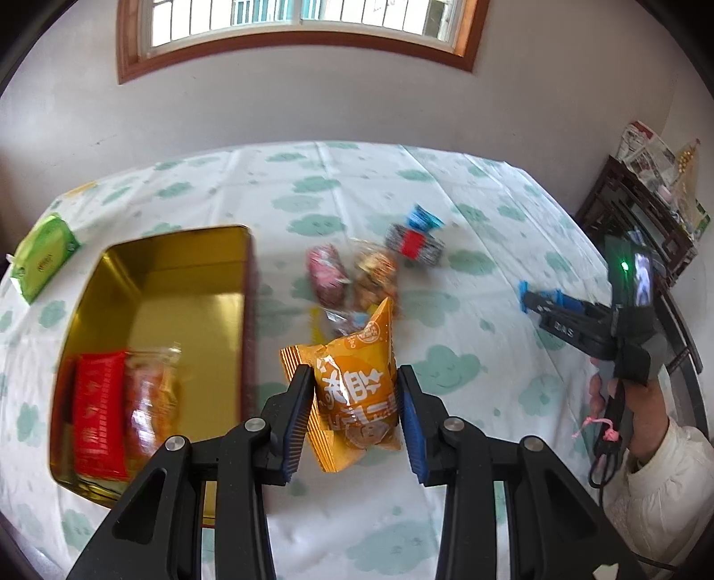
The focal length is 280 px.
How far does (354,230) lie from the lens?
0.319 meters

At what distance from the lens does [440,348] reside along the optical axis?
0.775ft

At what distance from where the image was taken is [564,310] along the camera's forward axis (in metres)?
0.210

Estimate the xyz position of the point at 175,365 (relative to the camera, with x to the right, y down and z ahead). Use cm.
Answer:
(-15.2, 5.3, 19.3)

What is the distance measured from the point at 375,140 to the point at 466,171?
770mm

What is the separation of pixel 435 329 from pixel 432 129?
48.39 inches

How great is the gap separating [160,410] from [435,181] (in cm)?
49.0

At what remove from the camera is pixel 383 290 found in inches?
9.53

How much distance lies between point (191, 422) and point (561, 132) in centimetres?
206.4

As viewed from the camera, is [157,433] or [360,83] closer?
[157,433]

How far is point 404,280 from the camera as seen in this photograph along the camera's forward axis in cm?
28.0

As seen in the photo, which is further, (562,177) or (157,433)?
(562,177)

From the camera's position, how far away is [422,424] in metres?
0.073

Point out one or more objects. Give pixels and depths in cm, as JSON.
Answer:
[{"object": "orange packet", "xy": [357, 384], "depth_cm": 9.6}]

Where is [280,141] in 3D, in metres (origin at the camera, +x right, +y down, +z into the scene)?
(-0.322, -0.695, 1.006)

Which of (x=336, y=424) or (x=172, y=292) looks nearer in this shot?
(x=336, y=424)

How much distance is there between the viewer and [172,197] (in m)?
0.332

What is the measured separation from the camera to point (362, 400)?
9.5 centimetres
